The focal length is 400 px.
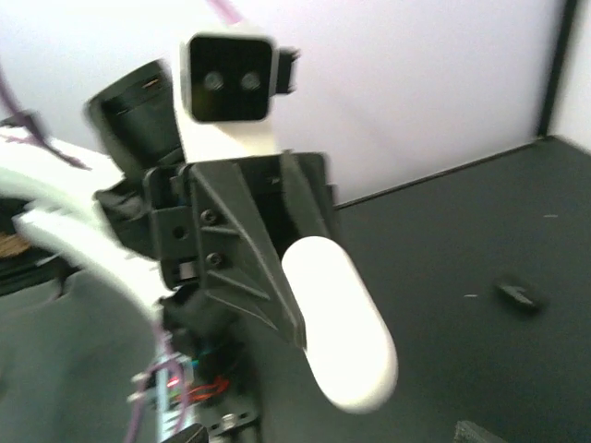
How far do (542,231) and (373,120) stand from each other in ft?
1.14

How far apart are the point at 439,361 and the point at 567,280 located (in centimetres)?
22.9

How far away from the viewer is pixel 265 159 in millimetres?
203

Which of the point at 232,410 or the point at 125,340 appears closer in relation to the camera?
the point at 232,410

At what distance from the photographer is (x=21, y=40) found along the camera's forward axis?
0.57 metres

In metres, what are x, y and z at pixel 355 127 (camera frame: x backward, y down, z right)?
(-0.743, -0.175, 0.114)

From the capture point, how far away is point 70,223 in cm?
44.7

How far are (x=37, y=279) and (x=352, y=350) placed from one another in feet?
2.59

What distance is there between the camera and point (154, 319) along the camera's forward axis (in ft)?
1.46

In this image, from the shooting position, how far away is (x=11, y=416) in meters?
0.54

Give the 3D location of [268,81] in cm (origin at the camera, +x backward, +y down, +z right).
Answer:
(-19.6, -6.8, -1.3)

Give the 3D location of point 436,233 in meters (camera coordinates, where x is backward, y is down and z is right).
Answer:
(-0.653, 0.021, 0.235)

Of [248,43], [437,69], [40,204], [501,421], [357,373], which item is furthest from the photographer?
[437,69]

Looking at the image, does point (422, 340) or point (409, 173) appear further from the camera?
point (409, 173)

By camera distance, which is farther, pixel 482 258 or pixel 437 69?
pixel 437 69

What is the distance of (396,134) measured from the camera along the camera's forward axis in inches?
30.41

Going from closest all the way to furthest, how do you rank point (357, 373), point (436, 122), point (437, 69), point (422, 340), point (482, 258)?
point (357, 373) < point (422, 340) < point (482, 258) < point (437, 69) < point (436, 122)

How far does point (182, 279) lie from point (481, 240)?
0.54 m

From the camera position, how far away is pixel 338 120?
72.7 cm

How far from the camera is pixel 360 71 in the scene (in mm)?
685

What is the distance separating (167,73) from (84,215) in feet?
0.59

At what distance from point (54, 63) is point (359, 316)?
25.28 inches

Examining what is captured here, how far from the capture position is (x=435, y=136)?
31.43 inches
